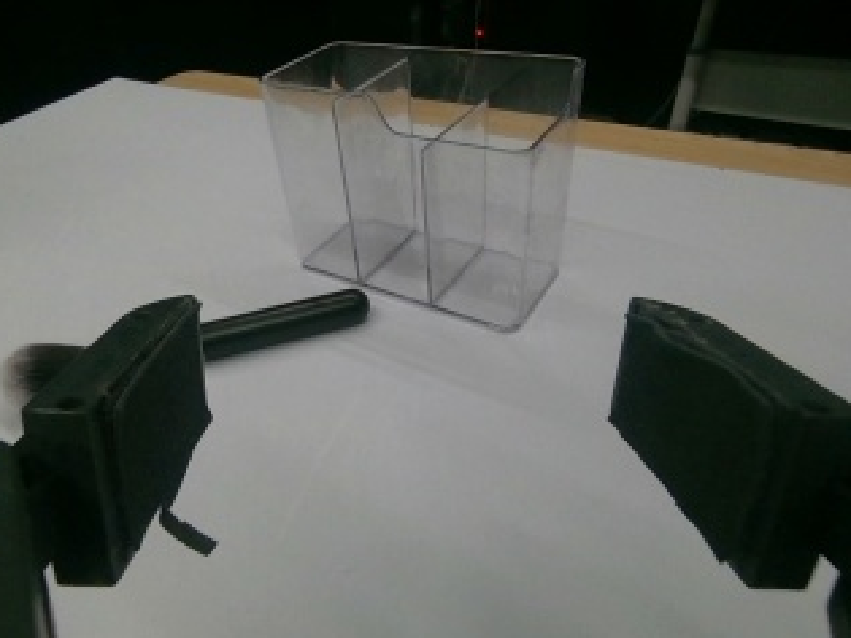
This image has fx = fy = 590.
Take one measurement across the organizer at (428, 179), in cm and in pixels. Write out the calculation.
Physical span ≈ 11.7 cm
Edge pixels: (406, 299), (425, 46)
Apparent span = √((425 − 406)² + (299 − 46)²) = 254 px
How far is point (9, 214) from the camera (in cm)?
41.0
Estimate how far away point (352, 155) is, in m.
0.249
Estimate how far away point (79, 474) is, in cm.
6.7
